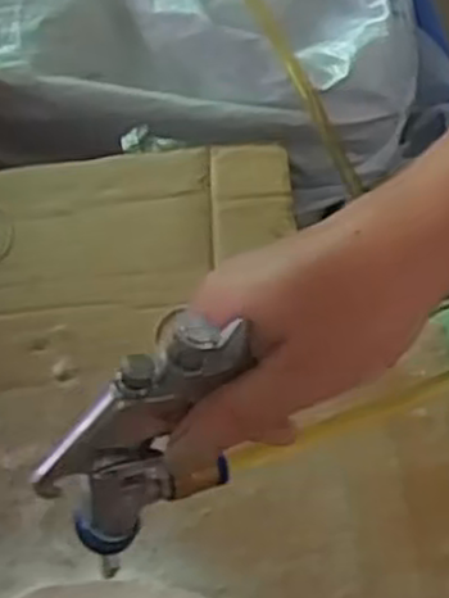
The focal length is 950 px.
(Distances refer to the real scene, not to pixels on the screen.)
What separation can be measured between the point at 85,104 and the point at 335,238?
48.7cm

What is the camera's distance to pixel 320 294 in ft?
1.089

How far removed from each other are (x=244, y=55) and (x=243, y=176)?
149mm

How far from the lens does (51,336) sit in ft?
2.095

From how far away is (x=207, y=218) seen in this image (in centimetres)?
67.6

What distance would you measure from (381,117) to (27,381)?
0.375 m

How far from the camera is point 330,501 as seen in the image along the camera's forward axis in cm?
55.1

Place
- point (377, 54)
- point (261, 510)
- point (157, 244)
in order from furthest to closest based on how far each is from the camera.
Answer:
point (377, 54)
point (157, 244)
point (261, 510)

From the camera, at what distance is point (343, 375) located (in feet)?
1.111

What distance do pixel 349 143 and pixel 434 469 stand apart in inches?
13.89

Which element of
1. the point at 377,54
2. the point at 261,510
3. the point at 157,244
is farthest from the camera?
the point at 377,54

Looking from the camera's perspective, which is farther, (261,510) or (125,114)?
(125,114)

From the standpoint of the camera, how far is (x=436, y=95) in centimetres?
100.8

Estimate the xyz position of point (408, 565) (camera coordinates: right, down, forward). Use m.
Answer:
(0.103, 0.148, 0.531)

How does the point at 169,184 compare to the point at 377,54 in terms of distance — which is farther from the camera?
the point at 377,54

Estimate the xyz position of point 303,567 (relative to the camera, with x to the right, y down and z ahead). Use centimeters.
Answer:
(4.4, 15.1, 53.2)

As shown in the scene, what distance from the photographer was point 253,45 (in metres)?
0.794

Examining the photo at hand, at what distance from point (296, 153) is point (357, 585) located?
0.418 meters

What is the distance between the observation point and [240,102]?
0.792 m

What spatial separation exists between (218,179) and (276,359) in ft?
1.236

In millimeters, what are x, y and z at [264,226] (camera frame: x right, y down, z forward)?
(28, -51, 672)

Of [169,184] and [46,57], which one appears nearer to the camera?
[169,184]

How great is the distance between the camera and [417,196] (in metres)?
0.334
